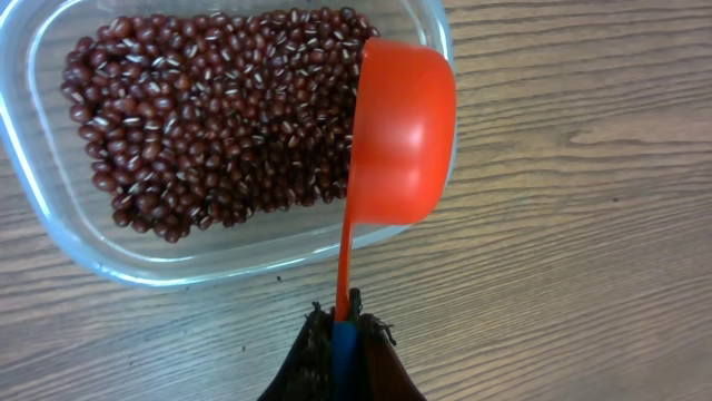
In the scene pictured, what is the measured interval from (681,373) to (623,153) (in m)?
0.283

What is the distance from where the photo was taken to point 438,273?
0.263m

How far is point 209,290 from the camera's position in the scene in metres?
0.218

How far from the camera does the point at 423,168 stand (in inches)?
4.24

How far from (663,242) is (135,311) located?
16.80 inches

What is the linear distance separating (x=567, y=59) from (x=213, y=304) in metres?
0.286

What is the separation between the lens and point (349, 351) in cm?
7.3

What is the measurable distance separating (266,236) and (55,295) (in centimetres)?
11.7

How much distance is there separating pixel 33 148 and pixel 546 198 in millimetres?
297

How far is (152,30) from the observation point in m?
0.143

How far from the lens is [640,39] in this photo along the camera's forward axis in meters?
0.260

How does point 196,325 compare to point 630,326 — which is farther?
point 630,326

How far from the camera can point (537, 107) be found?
0.250 meters

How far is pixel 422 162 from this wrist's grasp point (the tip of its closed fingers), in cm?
5.2

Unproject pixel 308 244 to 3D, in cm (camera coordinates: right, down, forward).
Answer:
(-1.9, 1.9, 15.4)

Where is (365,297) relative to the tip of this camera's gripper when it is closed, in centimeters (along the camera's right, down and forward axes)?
(0.9, 3.4, 15.6)

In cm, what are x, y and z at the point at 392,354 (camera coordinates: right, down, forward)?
(0.8, 3.0, 7.0)

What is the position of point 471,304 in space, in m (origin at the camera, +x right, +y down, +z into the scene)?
(0.092, 0.082, 0.280)

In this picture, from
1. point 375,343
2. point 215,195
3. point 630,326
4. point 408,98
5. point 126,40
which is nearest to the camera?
point 375,343

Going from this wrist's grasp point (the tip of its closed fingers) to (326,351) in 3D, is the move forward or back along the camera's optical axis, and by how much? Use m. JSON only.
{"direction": "back", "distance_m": 0.025}

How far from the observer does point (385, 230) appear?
0.160 meters

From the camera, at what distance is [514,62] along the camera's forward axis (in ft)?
0.776

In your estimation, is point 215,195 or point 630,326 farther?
point 630,326

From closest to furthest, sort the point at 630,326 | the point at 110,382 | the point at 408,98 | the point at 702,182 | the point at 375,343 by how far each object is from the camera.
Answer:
the point at 375,343 → the point at 408,98 → the point at 110,382 → the point at 702,182 → the point at 630,326

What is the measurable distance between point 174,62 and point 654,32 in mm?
323

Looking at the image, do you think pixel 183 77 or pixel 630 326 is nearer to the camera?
pixel 183 77

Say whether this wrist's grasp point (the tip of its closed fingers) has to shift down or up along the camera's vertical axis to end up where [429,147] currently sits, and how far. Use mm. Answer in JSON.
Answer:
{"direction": "up", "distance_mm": 50}
